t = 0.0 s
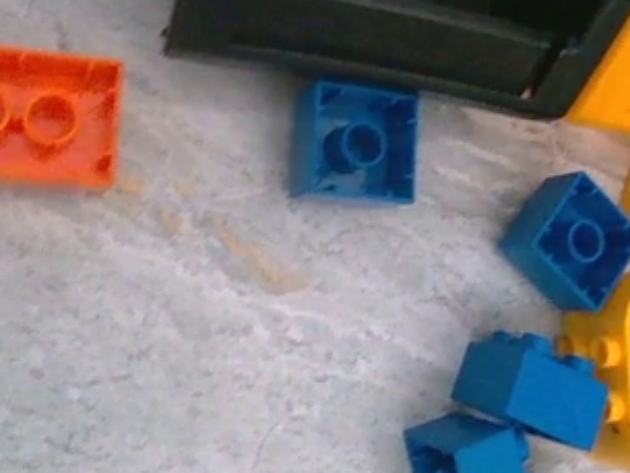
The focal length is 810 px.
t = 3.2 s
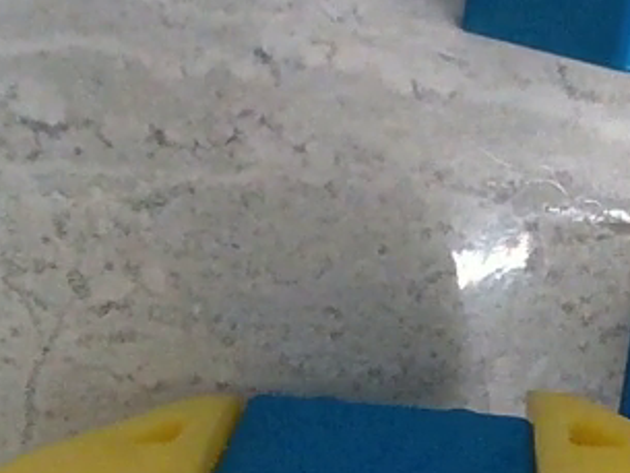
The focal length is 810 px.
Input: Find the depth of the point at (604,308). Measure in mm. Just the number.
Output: 107
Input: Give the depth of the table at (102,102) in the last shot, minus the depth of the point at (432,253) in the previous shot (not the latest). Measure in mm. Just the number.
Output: -172
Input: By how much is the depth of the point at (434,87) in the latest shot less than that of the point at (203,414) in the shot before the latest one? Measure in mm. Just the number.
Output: 138
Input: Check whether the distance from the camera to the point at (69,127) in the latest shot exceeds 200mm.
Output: No
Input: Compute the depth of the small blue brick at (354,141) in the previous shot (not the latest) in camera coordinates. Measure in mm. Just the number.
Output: 234
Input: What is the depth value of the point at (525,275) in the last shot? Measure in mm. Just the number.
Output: 102
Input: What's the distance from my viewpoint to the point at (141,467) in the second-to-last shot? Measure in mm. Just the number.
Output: 223
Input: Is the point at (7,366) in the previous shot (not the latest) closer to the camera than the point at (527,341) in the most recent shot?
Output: No
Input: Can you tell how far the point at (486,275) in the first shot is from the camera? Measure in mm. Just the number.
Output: 261
